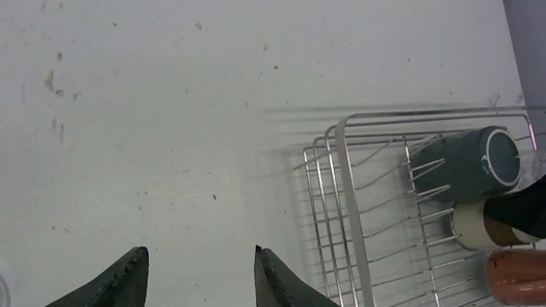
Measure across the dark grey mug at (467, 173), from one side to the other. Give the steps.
True size ≈ 8.9 cm
Edges: (458, 132), (473, 200)
Size in pixels = √((473 - 458)² + (200 - 132)²) = 70 px
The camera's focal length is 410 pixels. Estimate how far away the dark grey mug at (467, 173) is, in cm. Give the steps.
Distance = focal length × true size / size in pixels = 410 × 8.9 / 70 = 52.1 cm
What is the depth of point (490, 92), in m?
0.687
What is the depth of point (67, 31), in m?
0.405
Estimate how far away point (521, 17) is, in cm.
76.4
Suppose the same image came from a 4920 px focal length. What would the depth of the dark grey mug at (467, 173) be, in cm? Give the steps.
Distance = focal length × true size / size in pixels = 4920 × 8.9 / 70 = 625.5 cm
